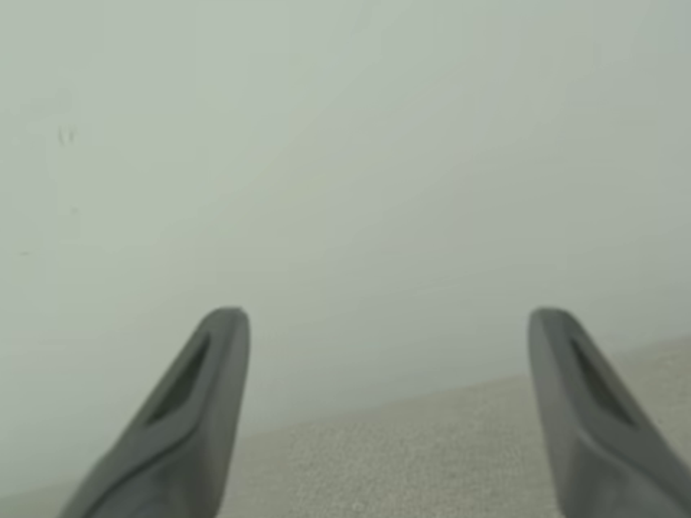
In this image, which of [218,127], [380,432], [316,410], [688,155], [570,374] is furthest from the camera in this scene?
[316,410]

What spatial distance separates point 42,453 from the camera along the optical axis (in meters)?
0.83

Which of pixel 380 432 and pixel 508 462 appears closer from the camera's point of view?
pixel 508 462

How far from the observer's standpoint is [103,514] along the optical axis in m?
0.07

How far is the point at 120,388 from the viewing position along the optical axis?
0.77 metres

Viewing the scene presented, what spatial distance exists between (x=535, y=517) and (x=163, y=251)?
1.558 feet

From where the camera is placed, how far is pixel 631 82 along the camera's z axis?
564 millimetres

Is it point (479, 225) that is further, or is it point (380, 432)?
point (479, 225)

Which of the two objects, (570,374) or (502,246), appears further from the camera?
(502,246)

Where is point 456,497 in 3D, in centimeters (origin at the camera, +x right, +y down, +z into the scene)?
(5.9, 12.7, 36.7)

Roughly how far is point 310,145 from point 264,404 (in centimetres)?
28.1

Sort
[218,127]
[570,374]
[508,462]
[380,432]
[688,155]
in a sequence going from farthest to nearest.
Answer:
[218,127] > [688,155] > [380,432] > [508,462] > [570,374]

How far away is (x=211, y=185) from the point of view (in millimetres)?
665

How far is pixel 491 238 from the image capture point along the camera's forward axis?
0.63 metres

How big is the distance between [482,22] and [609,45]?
10.3 cm

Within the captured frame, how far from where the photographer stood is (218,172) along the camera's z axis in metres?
0.66

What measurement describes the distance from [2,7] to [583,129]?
1.698ft

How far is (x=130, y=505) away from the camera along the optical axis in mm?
76

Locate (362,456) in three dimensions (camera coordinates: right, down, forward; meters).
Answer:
(0.012, 0.126, 0.444)

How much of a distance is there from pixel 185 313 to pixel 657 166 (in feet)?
1.52

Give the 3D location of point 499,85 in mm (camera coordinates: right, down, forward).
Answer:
(128, -143, 584)

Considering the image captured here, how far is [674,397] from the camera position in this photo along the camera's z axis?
38.1 centimetres

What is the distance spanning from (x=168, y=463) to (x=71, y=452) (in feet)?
2.69
